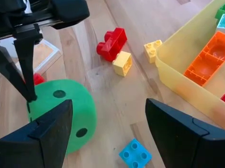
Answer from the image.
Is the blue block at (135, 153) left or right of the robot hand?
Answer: Right.
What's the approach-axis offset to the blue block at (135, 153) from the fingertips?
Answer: 2.5 inches.
